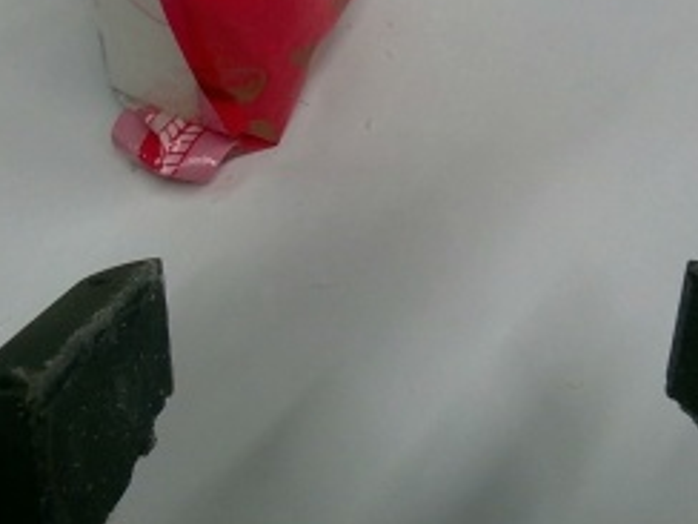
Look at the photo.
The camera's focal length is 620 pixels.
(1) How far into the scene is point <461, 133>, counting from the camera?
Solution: 6.7 inches.
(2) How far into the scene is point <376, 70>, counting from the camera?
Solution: 7.1 inches.
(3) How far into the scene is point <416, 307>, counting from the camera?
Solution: 5.6 inches.
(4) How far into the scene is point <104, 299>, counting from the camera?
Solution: 3.2 inches.
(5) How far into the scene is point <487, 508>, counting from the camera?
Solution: 4.7 inches.
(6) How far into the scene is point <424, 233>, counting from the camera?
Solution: 6.0 inches.
